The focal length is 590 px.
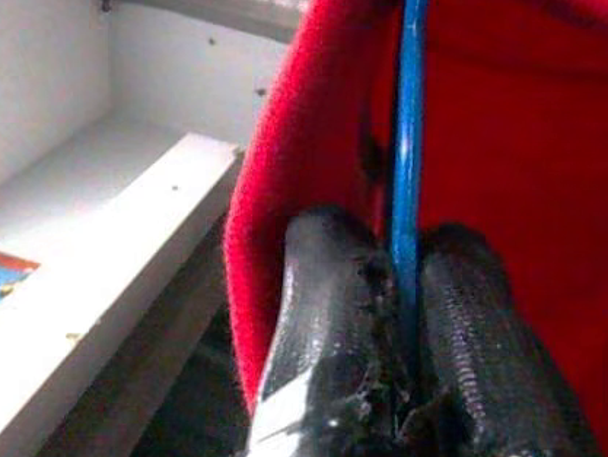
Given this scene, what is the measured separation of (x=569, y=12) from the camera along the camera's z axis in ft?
0.304

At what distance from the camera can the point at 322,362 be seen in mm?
62

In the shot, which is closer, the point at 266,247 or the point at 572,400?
the point at 572,400

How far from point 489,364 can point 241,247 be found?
4.6cm

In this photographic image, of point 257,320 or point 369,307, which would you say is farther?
point 257,320

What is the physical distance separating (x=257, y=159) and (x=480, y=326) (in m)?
0.044

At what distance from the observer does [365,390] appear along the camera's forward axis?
60 mm

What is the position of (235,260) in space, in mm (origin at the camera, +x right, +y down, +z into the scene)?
(-11, 5, 97)

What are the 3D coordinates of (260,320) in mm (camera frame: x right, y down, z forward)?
(-7, 15, 99)

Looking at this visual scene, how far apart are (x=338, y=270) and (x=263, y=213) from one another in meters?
0.025

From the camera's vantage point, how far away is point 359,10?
87 millimetres

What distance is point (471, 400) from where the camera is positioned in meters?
0.061

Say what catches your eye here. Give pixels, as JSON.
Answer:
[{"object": "thin blue hanger rod", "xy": [420, 63]}]

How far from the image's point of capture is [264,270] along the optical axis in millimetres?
97

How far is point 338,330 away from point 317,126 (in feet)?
0.124

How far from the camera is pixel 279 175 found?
0.302 feet

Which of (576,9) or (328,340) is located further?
(576,9)

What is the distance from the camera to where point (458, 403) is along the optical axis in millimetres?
62
